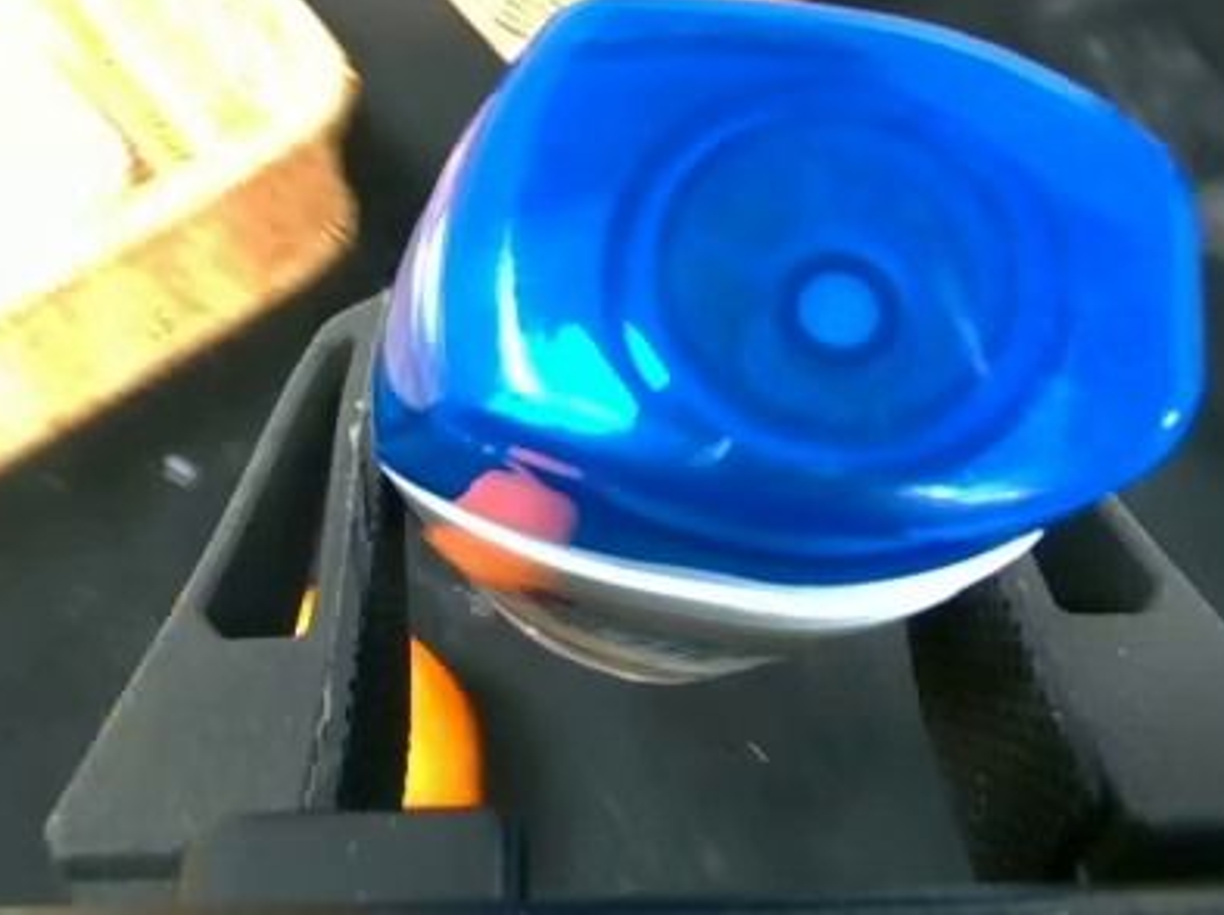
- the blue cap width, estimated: 51 mm
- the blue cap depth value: 63 mm
